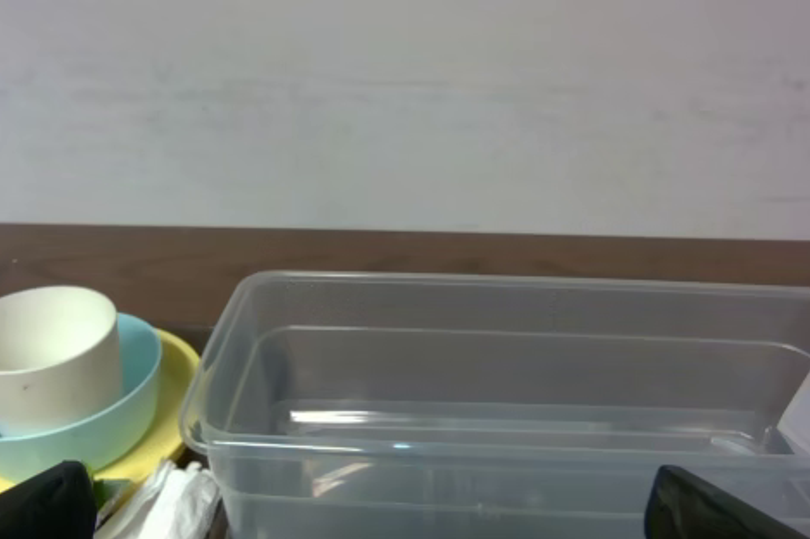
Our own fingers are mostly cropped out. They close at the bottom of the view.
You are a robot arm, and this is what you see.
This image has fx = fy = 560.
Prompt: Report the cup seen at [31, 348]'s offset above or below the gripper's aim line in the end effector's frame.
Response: Down by 7.5 cm.

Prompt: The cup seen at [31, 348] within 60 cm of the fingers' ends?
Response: Yes.

